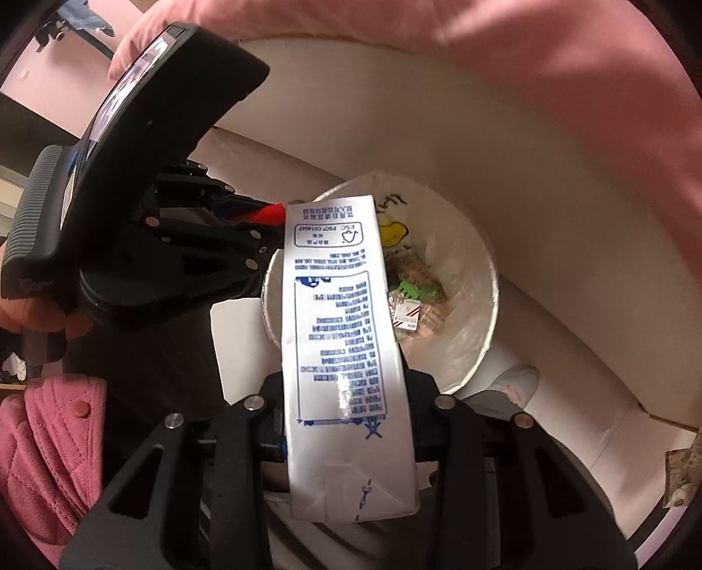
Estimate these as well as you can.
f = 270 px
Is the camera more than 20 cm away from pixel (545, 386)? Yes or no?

Yes.

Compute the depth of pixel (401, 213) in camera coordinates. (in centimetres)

Around 35.1 cm.

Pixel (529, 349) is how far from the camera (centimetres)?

Around 44.7 cm.

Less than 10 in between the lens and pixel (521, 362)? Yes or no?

No.

